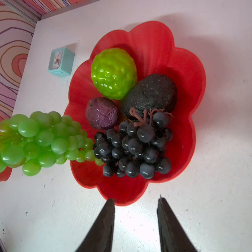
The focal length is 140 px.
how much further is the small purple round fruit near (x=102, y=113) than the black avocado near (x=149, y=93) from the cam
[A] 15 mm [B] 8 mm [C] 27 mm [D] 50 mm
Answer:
D
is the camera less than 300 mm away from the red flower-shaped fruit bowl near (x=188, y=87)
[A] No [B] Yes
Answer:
B
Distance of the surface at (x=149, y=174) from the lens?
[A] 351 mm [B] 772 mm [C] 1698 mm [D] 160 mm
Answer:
D
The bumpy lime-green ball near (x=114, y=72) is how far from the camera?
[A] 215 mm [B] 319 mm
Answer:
A
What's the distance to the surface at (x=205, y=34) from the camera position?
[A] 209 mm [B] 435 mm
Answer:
A
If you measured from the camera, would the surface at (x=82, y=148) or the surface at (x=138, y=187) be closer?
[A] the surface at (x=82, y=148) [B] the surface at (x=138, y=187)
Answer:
B
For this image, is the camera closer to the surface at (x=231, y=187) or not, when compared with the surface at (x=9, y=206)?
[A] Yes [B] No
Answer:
A
